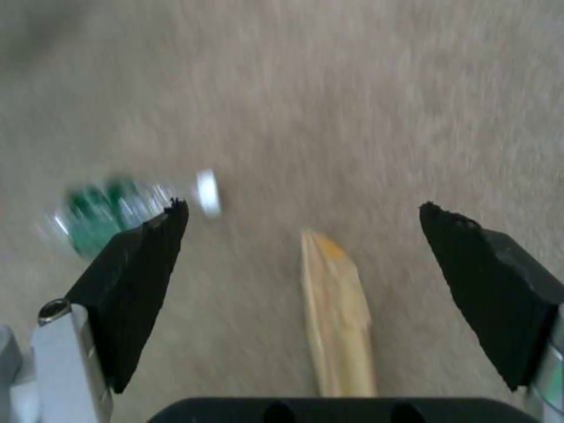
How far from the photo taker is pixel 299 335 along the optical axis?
31.1cm

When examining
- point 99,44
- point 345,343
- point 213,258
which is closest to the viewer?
point 345,343

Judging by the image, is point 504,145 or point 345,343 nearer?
point 345,343

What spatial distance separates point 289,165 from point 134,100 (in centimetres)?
22.5

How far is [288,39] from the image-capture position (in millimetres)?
403

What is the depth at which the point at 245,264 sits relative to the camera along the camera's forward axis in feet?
1.083

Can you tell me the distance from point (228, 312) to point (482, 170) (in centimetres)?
32.9

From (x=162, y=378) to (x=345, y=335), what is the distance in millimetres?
197

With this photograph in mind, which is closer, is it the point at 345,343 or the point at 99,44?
the point at 345,343

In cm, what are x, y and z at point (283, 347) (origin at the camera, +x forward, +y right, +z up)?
(30.8, 0.1, -10.9)

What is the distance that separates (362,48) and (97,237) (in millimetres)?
369

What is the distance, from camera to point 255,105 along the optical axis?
38.0 cm

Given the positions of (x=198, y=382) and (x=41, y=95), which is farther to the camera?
(x=41, y=95)

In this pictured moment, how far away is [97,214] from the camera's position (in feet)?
0.936

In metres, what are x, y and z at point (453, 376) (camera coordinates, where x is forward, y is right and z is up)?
(0.297, 0.177, -0.128)

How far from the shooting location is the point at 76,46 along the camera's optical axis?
16.25 inches

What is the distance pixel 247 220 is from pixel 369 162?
16.0 cm

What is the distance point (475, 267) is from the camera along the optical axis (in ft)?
0.303

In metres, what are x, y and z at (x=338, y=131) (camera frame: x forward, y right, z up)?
(0.366, 0.071, 0.077)

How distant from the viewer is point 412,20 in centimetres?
40.4

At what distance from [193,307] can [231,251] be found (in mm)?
63

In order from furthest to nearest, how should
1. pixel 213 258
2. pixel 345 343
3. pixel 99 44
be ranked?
pixel 99 44 > pixel 213 258 > pixel 345 343

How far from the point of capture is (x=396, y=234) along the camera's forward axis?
33.4 centimetres
